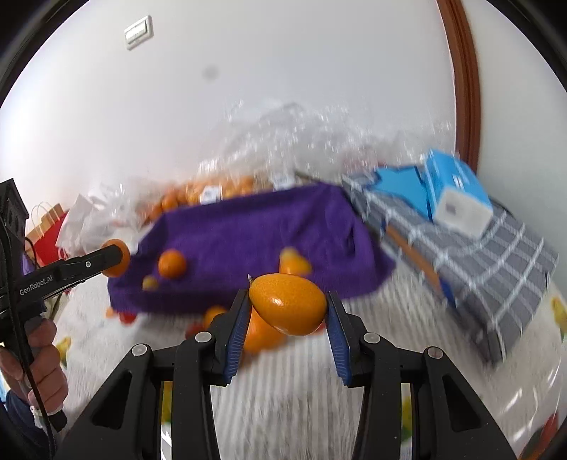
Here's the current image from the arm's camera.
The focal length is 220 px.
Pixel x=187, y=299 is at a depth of 8.4in.
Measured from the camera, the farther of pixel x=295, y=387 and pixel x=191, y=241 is pixel x=191, y=241.
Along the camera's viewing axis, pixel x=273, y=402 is 5.6in out.
